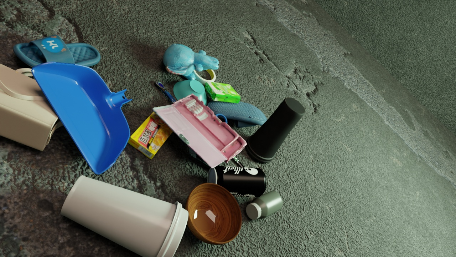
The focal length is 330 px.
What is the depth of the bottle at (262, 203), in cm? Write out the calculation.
Edge pixels: (247, 215), (281, 197)
Physical span across the view ≈ 10.8 cm
Apparent span = √((281 - 247)² + (215 - 197)²) = 38 px
Depth = focal length · physical span / apparent span = 330 · 10.8 / 38 = 93.8 cm
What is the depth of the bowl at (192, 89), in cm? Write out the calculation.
Edge pixels: (173, 89), (206, 95)
Physical span across the view ≈ 10.8 cm
Apparent span = √((206 - 173)² + (95 - 89)²) = 34 px
Depth = focal length · physical span / apparent span = 330 · 10.8 / 34 = 104.8 cm
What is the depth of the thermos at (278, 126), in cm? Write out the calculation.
Edge pixels: (295, 99), (253, 159)
Physical span across the view ≈ 22.9 cm
Apparent span = √((295 - 253)² + (159 - 99)²) = 73 px
Depth = focal length · physical span / apparent span = 330 · 22.9 / 73 = 103.5 cm
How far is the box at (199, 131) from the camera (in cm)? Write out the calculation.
Edge pixels: (173, 103), (231, 158)
Physical span across the view ≈ 22.3 cm
Apparent span = √((231 - 173)² + (158 - 103)²) = 80 px
Depth = focal length · physical span / apparent span = 330 · 22.3 / 80 = 92.0 cm
